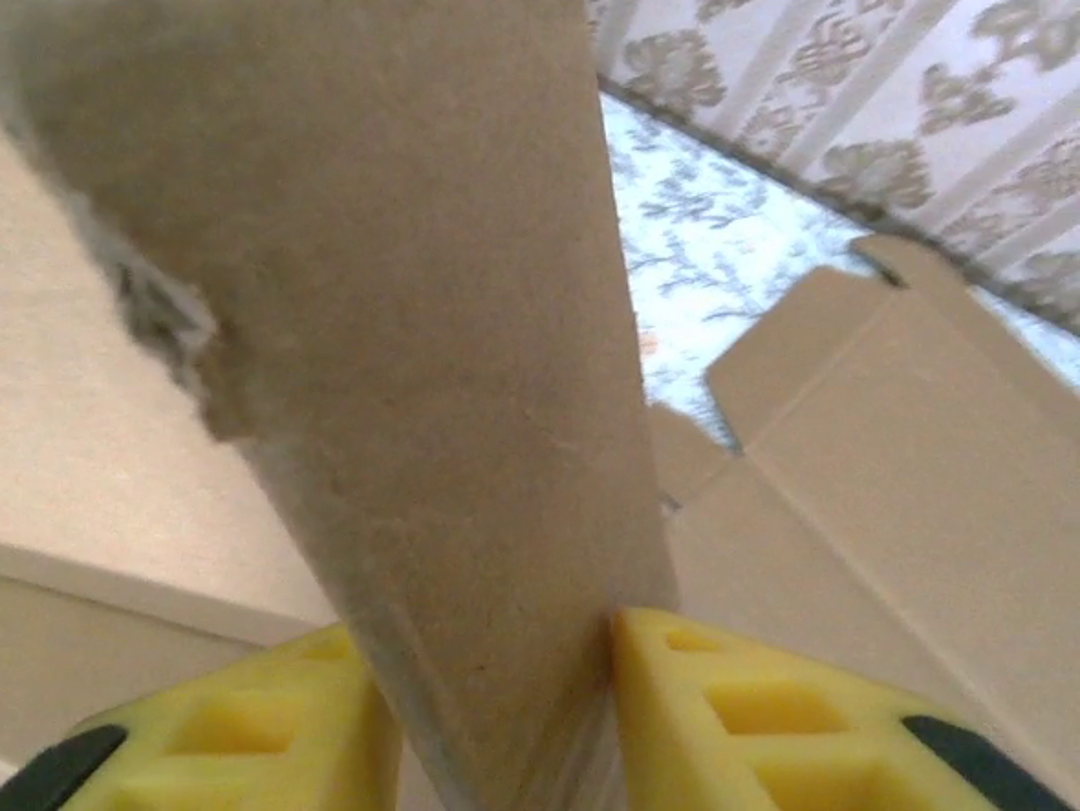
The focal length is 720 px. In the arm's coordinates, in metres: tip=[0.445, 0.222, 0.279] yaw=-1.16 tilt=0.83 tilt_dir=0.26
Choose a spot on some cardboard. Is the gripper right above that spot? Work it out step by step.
Cardboard: pixel (321, 147)
Where the gripper would land: (508, 643)
Offset right in the picture ≈ -0.023 m
Offset up in the picture ≈ 0.037 m
Picture right, in the arm's axes = (cos(yaw), sin(yaw)) = (cos(-1.16), sin(-1.16)) = (0.399, -0.917)
Picture up, in the arm's axes = (-sin(yaw), cos(yaw)) = (0.917, 0.399)
Move = offset right * picture right + offset up * picture up = -0.023 * (0.399, -0.917) + 0.037 * (0.917, 0.399) = (0.025, 0.036) m
Goal = tip + move = (0.445, 0.222) + (0.025, 0.036) = (0.470, 0.258) m
Length of the move = sqrt(0.025^2 + 0.036^2) = 0.044 m
Lined up (within 0.02 m)? 0.044 >= 0.02, so no
